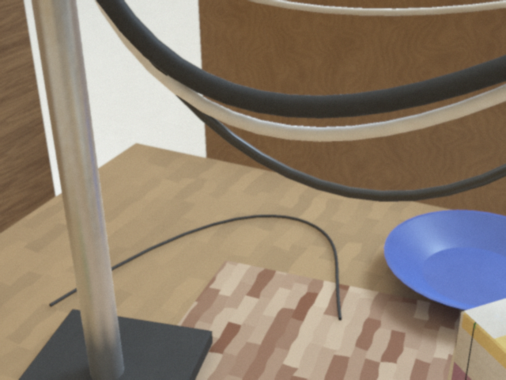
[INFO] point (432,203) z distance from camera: 96 cm
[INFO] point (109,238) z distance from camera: 71 cm
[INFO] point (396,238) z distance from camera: 66 cm
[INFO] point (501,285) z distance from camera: 62 cm
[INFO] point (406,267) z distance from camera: 64 cm
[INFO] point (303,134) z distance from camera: 39 cm
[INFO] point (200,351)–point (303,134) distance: 22 cm
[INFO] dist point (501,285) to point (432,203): 34 cm
